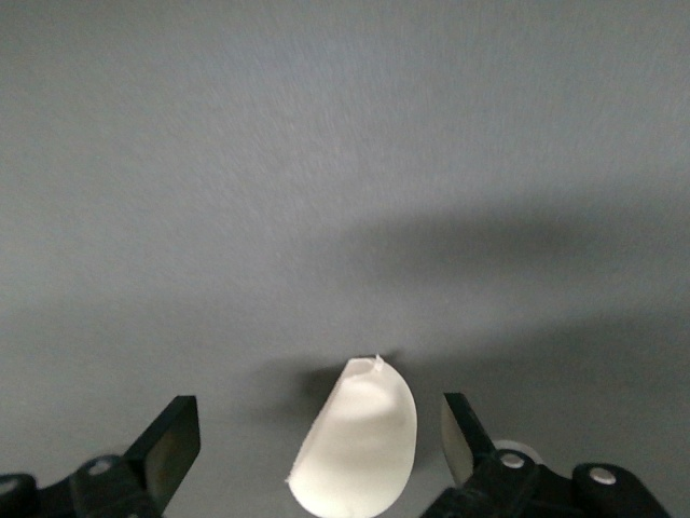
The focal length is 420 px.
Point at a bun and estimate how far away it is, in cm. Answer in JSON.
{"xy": [358, 440], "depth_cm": 16.7}
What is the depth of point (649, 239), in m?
0.158
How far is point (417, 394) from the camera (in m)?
0.182
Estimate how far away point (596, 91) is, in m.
0.152
